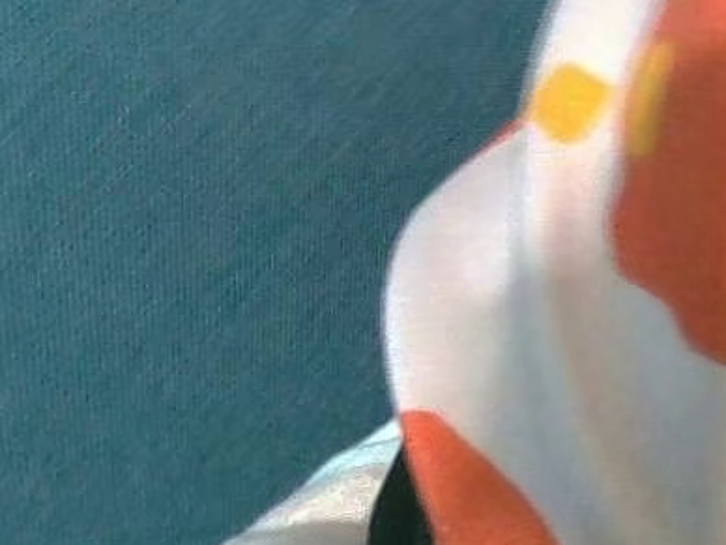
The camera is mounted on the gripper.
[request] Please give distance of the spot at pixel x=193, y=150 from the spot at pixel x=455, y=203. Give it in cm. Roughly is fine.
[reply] Approximately 9 centimetres.
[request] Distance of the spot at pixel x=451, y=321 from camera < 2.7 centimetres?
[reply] No.
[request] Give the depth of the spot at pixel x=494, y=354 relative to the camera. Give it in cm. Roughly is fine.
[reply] About 6 centimetres from the camera.
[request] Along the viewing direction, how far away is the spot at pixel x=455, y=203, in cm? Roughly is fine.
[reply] I'd estimate 8 centimetres.
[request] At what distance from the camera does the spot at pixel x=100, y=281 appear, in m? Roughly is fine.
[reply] Estimated at 0.15 metres.
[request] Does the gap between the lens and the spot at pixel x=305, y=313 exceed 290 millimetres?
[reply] No.
